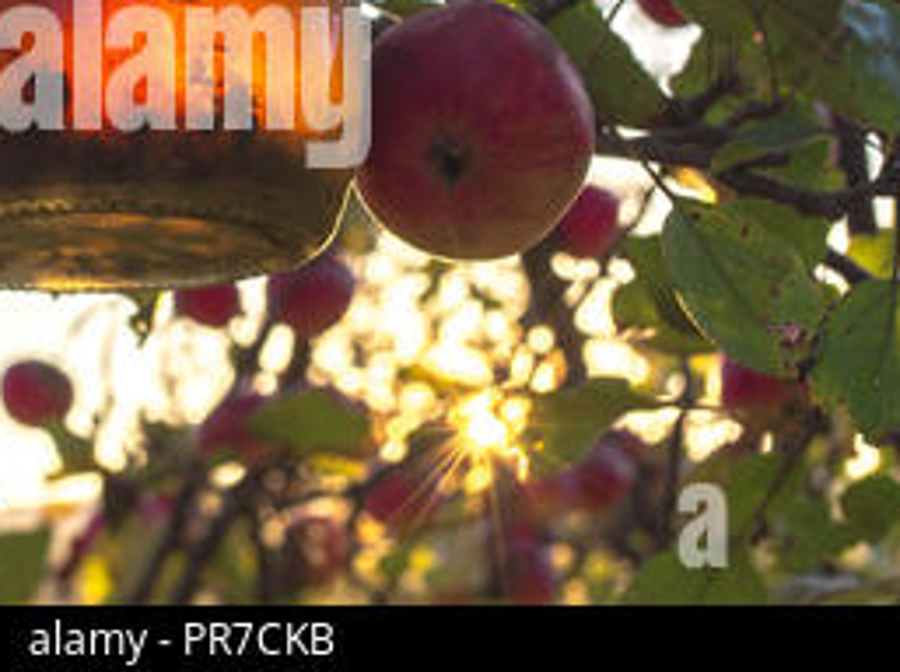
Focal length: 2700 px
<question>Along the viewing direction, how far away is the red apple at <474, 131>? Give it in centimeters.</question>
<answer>The depth is 55.1 centimeters.</answer>
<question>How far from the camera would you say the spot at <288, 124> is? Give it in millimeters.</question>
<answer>512 millimeters from the camera.</answer>
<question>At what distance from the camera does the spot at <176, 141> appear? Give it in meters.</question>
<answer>Close to 0.495 meters.</answer>
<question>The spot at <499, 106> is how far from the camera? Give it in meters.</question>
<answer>Looks like 0.549 meters.</answer>
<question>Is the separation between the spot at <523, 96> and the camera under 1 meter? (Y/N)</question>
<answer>Y.</answer>
